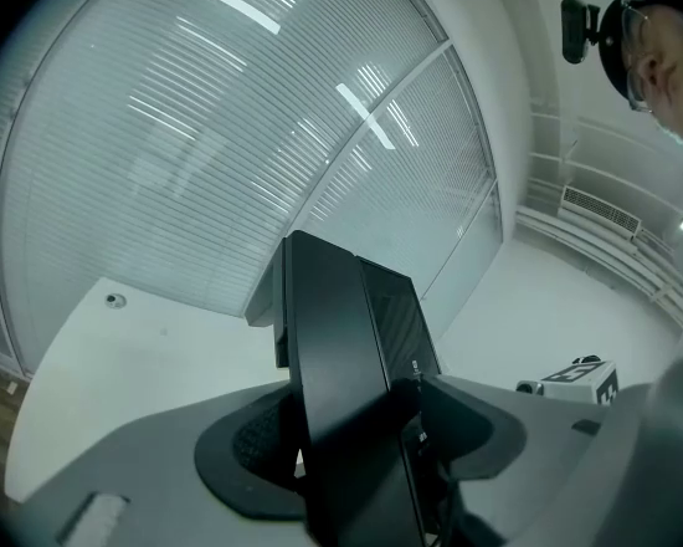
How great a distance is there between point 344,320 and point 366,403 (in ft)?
0.165

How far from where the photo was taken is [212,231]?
54.1cm

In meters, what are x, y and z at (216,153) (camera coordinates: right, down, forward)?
(-0.360, -0.346, 0.446)

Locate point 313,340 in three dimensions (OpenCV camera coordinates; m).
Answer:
(-0.015, 0.035, 0.095)

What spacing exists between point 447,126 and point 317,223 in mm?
888

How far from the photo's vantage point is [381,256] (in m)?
0.959

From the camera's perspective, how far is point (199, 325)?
0.511m

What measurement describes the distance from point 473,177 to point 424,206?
580 millimetres

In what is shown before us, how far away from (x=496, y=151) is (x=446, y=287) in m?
1.210

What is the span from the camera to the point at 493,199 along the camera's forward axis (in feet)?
4.402

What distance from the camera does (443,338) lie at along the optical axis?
194.7 cm

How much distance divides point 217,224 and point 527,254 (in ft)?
9.984

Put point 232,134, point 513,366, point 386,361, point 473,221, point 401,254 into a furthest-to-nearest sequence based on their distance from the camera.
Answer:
point 513,366, point 473,221, point 401,254, point 232,134, point 386,361

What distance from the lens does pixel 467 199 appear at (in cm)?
113.4

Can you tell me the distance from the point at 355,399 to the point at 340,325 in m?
0.043

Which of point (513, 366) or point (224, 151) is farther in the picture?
point (513, 366)

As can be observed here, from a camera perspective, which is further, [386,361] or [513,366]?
[513,366]

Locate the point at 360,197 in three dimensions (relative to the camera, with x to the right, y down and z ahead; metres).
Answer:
(0.076, -0.317, 0.749)

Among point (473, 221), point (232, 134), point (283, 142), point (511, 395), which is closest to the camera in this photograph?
point (511, 395)

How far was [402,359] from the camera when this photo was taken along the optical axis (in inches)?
4.54

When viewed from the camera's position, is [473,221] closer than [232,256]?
No

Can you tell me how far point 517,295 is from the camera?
66.29 inches

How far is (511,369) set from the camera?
141.7cm
